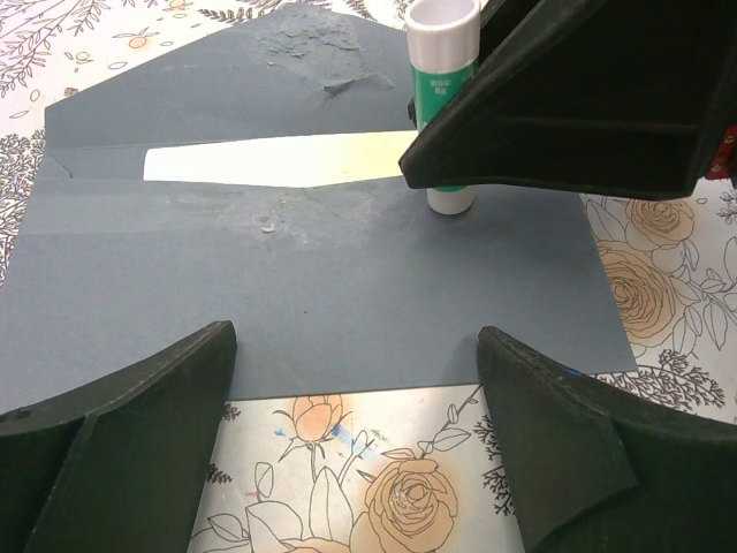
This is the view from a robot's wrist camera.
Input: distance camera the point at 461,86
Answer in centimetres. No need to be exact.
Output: About 13 centimetres
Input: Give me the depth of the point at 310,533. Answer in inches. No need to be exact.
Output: About 5 inches
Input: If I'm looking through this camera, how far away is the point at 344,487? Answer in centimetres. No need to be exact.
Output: About 13 centimetres
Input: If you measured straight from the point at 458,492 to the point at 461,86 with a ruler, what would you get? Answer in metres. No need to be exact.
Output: About 0.12 metres
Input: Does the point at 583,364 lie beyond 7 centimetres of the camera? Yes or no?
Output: Yes
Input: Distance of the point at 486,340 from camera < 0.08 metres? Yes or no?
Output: No
